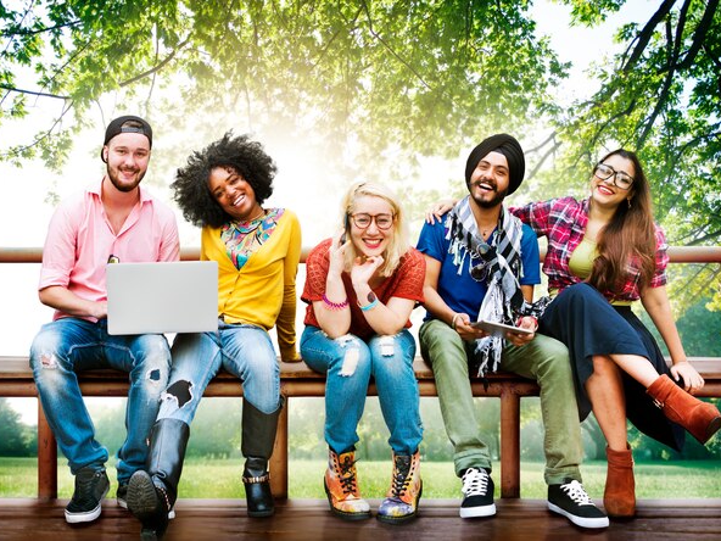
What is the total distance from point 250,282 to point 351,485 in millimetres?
740

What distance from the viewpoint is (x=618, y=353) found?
2102 mm

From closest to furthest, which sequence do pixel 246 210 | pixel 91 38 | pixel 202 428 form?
1. pixel 246 210
2. pixel 91 38
3. pixel 202 428

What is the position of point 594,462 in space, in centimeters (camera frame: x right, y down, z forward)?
(380, 311, 1143)

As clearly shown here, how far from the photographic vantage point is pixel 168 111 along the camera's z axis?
764cm

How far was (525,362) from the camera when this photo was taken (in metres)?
2.28

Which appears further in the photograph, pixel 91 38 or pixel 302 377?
pixel 91 38

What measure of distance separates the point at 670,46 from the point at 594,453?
22.3 feet

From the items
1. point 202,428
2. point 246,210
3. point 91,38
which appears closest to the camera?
point 246,210

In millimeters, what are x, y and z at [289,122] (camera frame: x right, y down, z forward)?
(-760, -1579, 7548)

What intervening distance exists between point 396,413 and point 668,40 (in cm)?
687

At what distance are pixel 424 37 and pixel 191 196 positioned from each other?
545cm

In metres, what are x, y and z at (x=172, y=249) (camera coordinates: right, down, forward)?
(-0.66, -0.08, 2.50)

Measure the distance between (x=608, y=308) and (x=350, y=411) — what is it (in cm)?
85

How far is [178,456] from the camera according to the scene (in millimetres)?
1925

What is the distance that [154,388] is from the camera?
2.08 m

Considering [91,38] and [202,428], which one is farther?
[202,428]

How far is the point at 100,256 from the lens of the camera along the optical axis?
2.38 meters

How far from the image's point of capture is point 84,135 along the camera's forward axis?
24.1 ft

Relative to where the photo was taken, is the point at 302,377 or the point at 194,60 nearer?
the point at 302,377

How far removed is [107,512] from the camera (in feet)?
7.25

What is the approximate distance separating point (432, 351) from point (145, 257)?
1031 millimetres

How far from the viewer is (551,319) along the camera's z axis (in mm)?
2326
